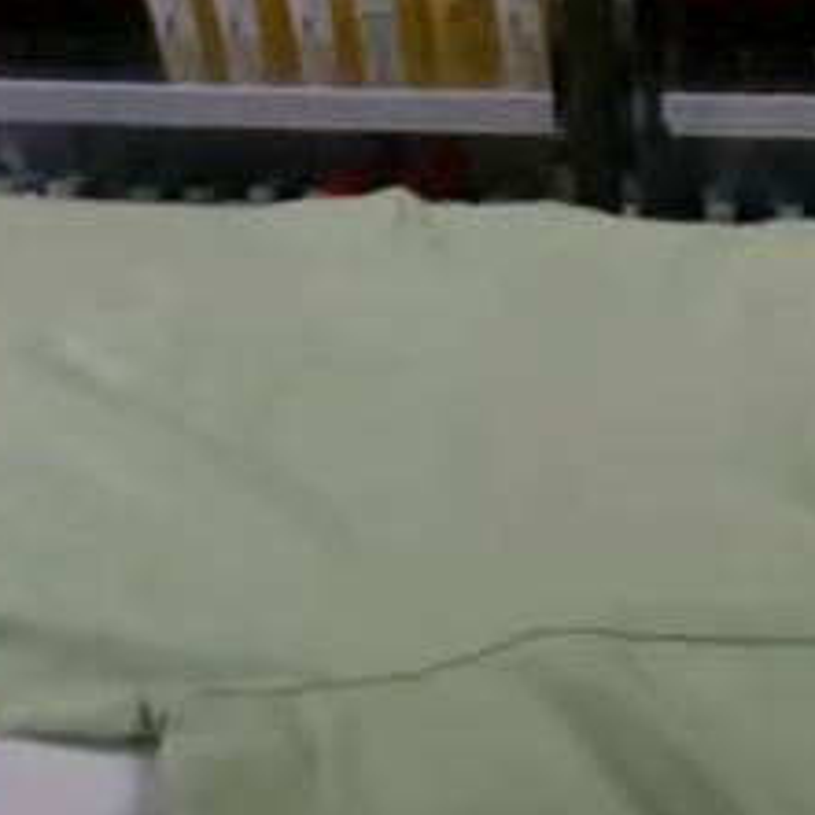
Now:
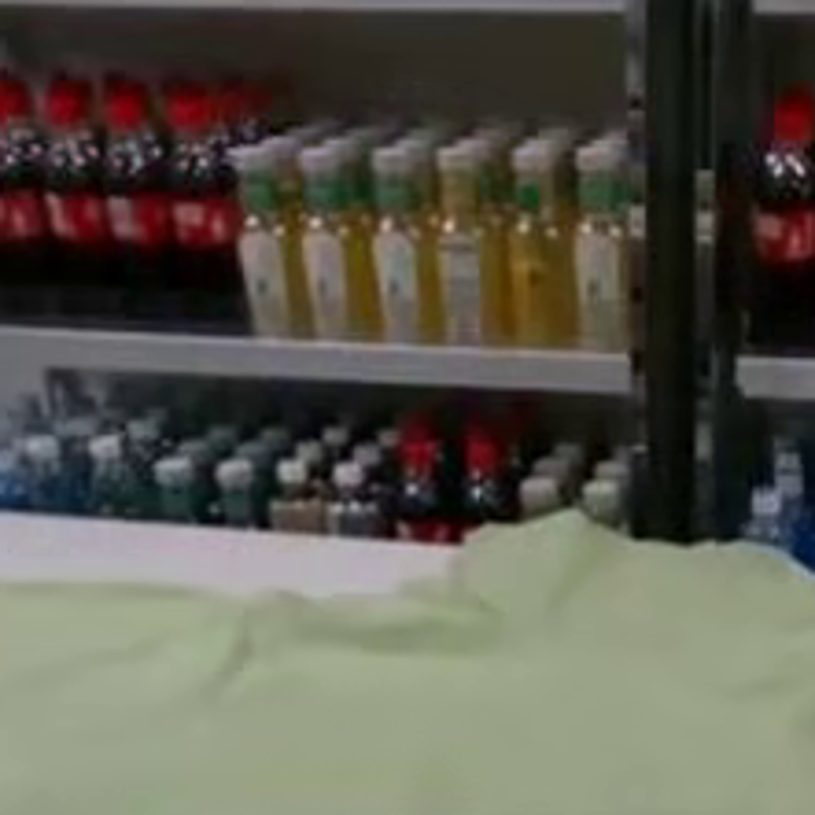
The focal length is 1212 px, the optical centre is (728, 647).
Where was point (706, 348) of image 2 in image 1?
[629, 84]
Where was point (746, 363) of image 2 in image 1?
[672, 98]
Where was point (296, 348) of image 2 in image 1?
[212, 93]
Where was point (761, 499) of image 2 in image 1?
hidden
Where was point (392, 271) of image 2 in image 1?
[305, 6]
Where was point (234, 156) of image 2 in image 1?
out of view
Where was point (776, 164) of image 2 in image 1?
out of view
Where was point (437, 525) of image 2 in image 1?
hidden
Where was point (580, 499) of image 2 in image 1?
hidden
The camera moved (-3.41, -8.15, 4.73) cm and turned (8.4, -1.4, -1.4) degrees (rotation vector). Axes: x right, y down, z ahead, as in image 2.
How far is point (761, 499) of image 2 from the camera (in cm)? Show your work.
In image 1: hidden, so can't triangulate
Estimated depth ≈ 132.8 cm
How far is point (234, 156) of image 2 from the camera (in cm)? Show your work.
In image 1: out of view, so can't triangulate
Estimated depth ≈ 124.2 cm
